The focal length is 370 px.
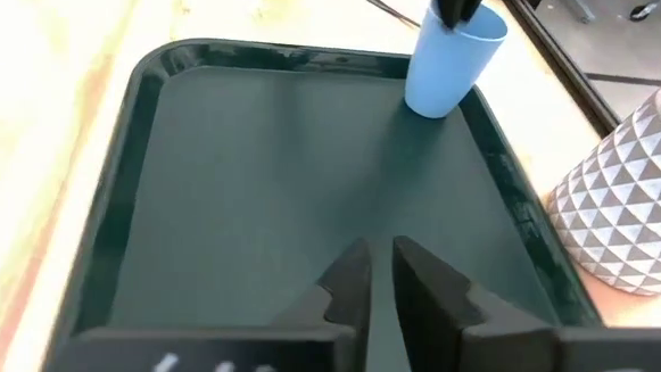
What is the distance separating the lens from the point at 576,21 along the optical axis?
253.7cm

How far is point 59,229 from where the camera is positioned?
0.254m

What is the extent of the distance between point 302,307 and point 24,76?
392mm

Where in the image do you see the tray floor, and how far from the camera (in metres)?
(298, 174), 0.310 metres

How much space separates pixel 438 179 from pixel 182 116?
23.5 centimetres

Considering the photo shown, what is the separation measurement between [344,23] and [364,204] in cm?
27.9

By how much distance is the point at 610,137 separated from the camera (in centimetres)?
28.5

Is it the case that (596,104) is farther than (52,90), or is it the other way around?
(596,104)

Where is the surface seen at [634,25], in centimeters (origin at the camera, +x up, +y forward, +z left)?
(121.1, 266.5, -229.3)

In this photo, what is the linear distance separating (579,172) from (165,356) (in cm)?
35.2

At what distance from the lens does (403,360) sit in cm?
23.3

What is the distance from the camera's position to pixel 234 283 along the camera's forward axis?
0.809 feet

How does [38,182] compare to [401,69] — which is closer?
[38,182]

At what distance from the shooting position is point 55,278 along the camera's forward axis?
0.234 meters

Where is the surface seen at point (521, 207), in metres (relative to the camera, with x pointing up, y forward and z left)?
(-0.019, 0.317, -0.169)

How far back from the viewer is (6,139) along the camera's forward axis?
28.9 centimetres

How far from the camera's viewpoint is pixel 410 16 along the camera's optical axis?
507 millimetres

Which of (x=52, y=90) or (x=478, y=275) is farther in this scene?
(x=52, y=90)
